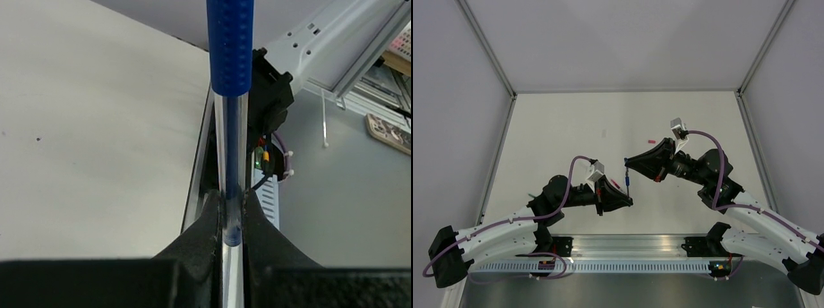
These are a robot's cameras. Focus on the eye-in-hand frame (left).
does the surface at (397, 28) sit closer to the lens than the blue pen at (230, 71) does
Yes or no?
No
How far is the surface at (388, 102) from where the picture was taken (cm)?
87.3 cm
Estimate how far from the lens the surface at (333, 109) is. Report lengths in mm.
737 mm
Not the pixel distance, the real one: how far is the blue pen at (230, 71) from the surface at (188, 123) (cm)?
45.4 cm
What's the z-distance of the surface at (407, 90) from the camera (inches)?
38.8 in
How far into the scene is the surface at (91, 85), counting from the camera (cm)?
51.2 cm
